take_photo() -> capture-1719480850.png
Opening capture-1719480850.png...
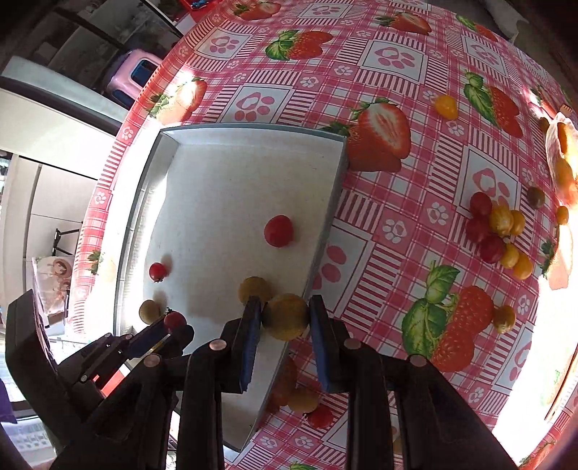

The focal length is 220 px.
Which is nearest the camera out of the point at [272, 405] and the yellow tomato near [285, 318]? yellow tomato near [285, 318]
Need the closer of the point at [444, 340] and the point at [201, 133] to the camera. point at [444, 340]
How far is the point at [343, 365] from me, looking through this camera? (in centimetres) 7.0
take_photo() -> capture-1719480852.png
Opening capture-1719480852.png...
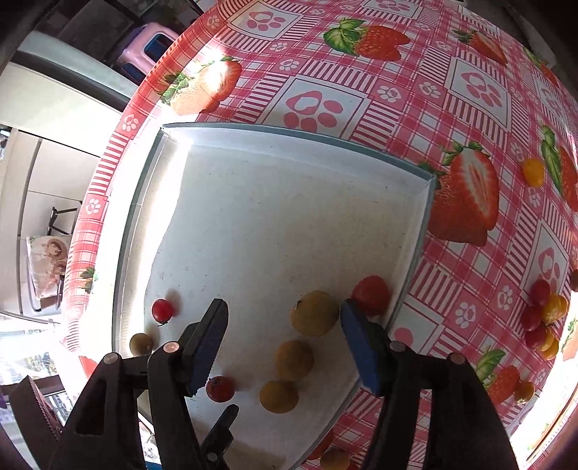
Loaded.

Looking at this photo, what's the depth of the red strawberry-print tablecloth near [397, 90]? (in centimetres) 13.0
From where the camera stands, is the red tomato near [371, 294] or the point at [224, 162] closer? red tomato near [371, 294]
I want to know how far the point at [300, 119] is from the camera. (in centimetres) 15.4
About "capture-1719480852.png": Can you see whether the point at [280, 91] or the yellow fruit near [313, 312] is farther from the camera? point at [280, 91]
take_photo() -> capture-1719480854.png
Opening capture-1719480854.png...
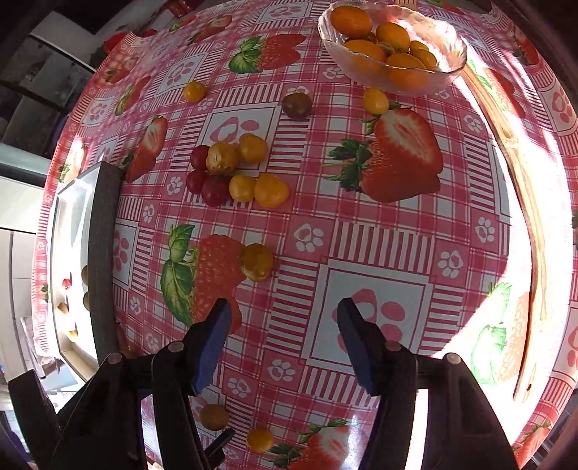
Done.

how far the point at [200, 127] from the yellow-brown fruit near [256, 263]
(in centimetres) 14.8
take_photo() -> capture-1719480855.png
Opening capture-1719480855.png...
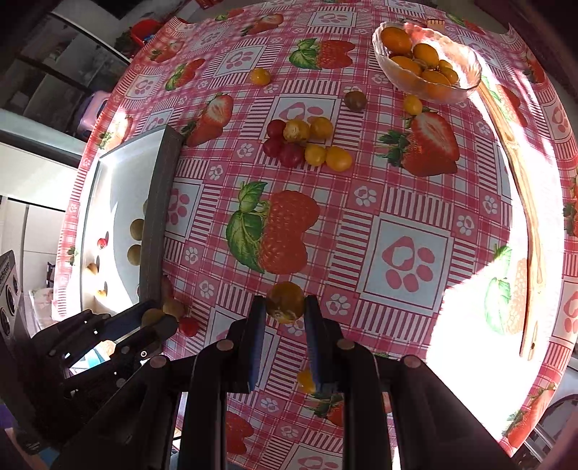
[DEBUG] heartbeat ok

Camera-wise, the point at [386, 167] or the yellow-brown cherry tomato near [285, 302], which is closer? yellow-brown cherry tomato near [285, 302]
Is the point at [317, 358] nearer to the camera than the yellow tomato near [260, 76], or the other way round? point at [317, 358]
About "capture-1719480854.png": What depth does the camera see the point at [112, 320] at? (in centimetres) 19.2
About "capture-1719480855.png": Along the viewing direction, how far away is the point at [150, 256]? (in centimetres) 22.0
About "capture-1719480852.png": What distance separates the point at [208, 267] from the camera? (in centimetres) 16.6
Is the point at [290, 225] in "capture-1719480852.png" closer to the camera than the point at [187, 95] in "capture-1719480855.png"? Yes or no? Yes.
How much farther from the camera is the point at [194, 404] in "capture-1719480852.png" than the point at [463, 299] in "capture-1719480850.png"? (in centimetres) 3.5
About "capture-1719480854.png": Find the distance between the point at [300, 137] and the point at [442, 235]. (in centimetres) 12.2
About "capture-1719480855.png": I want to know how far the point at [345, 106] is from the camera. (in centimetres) 19.2
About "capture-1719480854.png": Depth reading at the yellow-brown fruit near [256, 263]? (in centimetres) 13.3
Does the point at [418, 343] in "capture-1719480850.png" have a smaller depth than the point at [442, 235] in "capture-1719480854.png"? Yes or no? No.
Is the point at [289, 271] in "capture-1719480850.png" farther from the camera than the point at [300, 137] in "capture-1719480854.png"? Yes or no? Yes.
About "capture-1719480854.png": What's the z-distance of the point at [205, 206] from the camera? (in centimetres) 16.9
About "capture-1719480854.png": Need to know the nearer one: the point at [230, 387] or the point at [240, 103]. point at [230, 387]
